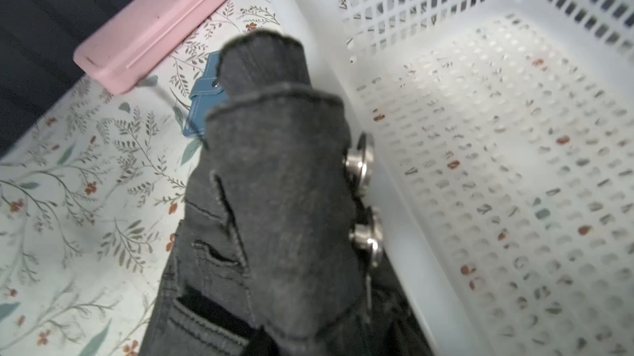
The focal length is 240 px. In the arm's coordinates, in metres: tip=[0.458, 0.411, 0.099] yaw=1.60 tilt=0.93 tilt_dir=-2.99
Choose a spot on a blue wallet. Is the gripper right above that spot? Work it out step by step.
Blue wallet: pixel (208, 95)
Where the gripper would land: (360, 325)
Offset right in the image ≈ -0.145 m
Offset up in the image ≈ 0.194 m
Image right, in the arm's axes = (cos(yaw), sin(yaw)) = (cos(1.60), sin(1.60)) = (-0.029, 1.000)
Image up, in the arm's axes = (-sin(yaw), cos(yaw)) = (-1.000, -0.029)
Move = offset right * image right + offset up * image up = -0.145 * (-0.029, 1.000) + 0.194 * (-1.000, -0.029) = (-0.190, -0.151) m
Goal = tip + move = (0.458, 0.411) + (-0.190, -0.151) = (0.268, 0.260) m
Distance to move = sqrt((-0.190)^2 + (-0.151)^2) = 0.243 m
Lined up (within 0.02 m)? 0.243 >= 0.02, so no
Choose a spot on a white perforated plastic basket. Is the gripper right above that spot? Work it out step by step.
White perforated plastic basket: pixel (518, 87)
Where the gripper would land: (360, 325)
Offset right in the image ≈ 0.145 m
Offset up in the image ≈ 0.172 m
Image right, in the arm's axes = (cos(yaw), sin(yaw)) = (cos(1.60), sin(1.60)) = (-0.029, 1.000)
Image up, in the arm's axes = (-sin(yaw), cos(yaw)) = (-1.000, -0.029)
Move = offset right * image right + offset up * image up = 0.145 * (-0.029, 1.000) + 0.172 * (-1.000, -0.029) = (-0.176, 0.140) m
Goal = tip + move = (0.458, 0.411) + (-0.176, 0.140) = (0.282, 0.551) m
Distance to move = sqrt((-0.176)^2 + 0.140^2) = 0.225 m
Lined up (within 0.02 m)? 0.225 >= 0.02, so no
